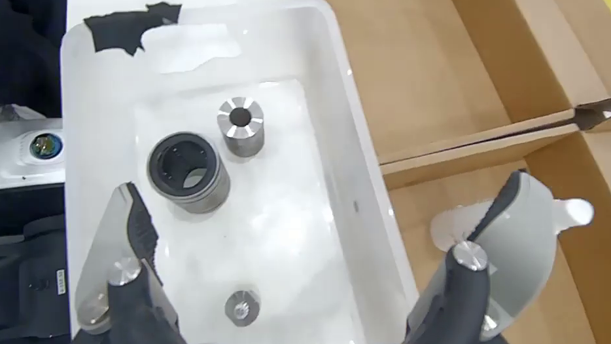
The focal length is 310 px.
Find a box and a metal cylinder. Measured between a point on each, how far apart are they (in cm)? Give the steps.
Box: at (488, 56), depth ~ 35.0 cm
Metal cylinder: at (239, 116), depth ~ 26.4 cm
Gap across the image ~ 27.7 cm
Depth gap = 35.0 - 26.4 = 8.6 cm
Total distance = sqrt(gap across the image**2 + depth gap**2) = sqrt(27.7**2 + 8.6**2) = 29.0 cm
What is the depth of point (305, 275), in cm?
27.6
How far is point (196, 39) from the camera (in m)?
0.253
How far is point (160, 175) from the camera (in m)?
0.222
